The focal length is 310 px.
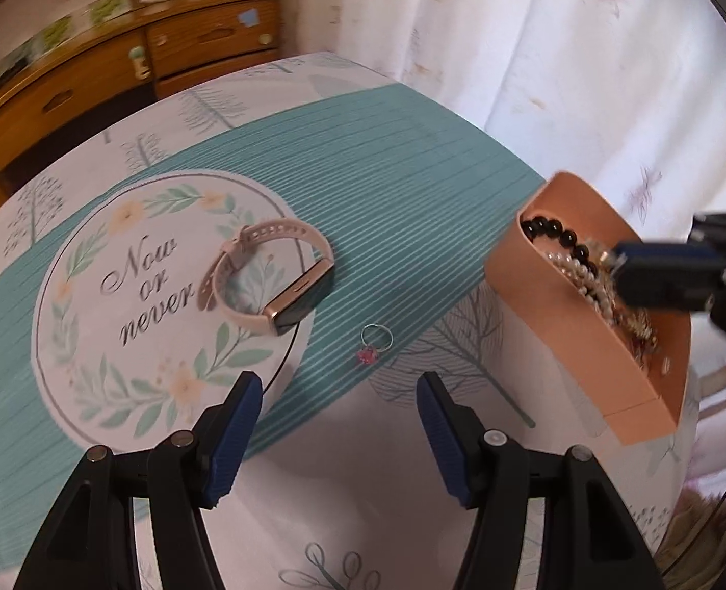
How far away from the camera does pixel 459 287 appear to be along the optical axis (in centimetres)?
18.4

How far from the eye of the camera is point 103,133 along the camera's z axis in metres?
0.22

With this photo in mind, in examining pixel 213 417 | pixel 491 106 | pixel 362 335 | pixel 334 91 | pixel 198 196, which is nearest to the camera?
pixel 213 417

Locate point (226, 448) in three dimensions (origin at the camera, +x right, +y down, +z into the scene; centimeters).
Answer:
(-3.8, 4.4, 7.5)

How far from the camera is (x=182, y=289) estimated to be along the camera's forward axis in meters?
0.15

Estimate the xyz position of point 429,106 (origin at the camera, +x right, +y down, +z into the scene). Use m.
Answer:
(0.078, -0.209, 0.299)

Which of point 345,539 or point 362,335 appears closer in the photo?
point 345,539

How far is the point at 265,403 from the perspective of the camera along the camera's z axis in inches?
5.34

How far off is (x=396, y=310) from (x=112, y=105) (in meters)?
0.82

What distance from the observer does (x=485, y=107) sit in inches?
14.73

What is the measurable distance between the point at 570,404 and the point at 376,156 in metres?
0.23

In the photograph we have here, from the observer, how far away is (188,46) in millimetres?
482

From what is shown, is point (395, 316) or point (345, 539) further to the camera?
point (395, 316)

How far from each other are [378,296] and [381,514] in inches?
4.48

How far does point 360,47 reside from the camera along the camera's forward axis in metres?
0.47

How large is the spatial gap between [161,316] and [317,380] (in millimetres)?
93

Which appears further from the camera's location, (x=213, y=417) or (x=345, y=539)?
(x=345, y=539)

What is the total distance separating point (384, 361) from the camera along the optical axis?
155mm

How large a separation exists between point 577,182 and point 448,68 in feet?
1.06

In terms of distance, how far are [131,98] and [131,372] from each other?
771mm

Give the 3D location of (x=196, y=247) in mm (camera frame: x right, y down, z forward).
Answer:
(-101, -29, 169)

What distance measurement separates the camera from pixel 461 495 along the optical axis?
0.221 ft

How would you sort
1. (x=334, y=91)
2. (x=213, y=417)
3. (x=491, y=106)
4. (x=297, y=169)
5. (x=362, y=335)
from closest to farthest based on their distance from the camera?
(x=213, y=417) < (x=362, y=335) < (x=297, y=169) < (x=334, y=91) < (x=491, y=106)
